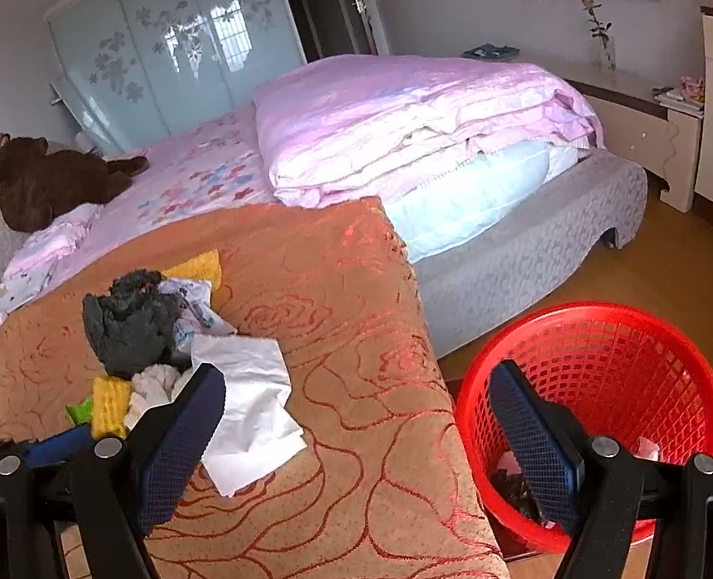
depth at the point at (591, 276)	39.9 in
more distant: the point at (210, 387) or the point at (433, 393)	The point at (433, 393)
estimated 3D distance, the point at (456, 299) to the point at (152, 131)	138.2 in
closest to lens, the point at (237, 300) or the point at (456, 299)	The point at (237, 300)
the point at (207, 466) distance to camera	7.8 in
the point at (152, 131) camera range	124.3 in
